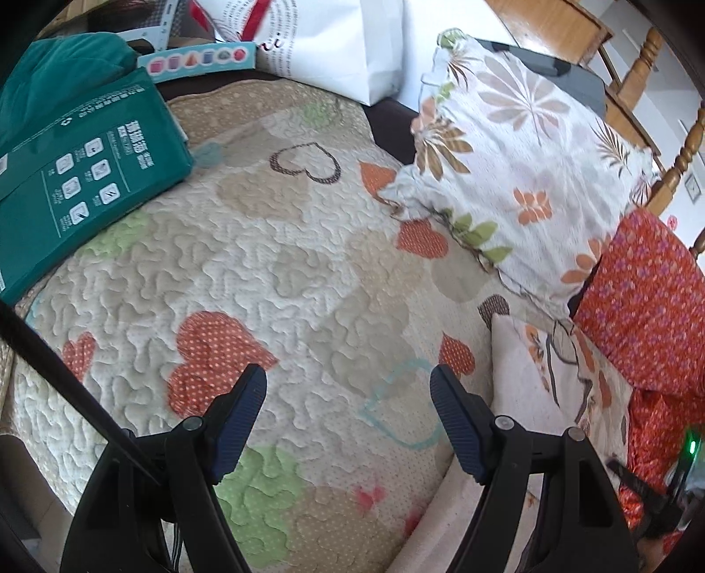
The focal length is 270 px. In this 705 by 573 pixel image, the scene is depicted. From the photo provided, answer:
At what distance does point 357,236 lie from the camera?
0.329m

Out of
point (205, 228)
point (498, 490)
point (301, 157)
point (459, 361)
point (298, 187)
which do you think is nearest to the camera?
point (498, 490)

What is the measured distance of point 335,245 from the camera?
1.006 ft

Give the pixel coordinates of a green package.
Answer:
(79, 176)

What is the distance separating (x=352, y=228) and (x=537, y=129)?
356mm

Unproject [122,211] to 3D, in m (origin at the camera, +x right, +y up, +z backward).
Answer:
(-0.237, 0.088, -0.199)

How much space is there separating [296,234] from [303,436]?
20.7 cm

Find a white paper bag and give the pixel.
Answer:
(335, 44)

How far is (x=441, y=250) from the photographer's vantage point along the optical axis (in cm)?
37.9

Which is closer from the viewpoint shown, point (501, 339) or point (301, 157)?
point (501, 339)

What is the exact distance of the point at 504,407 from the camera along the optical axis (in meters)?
0.241

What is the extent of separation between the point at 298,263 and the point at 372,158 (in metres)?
0.297

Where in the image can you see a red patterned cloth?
(643, 300)

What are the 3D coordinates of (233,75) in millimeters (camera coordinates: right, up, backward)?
(-200, 383, -322)

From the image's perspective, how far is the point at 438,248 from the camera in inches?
14.91

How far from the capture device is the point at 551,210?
0.332m

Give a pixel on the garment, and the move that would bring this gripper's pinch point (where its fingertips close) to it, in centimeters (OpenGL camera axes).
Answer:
(529, 388), offset (22.1, -7.9, -13.3)

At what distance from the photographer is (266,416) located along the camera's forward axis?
0.604 feet

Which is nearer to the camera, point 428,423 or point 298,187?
point 428,423

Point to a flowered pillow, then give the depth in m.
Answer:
(520, 146), 0.321 m

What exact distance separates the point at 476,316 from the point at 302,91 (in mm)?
517

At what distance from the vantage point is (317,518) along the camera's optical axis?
0.497 feet

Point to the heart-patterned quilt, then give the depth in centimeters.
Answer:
(309, 265), 27.9 centimeters
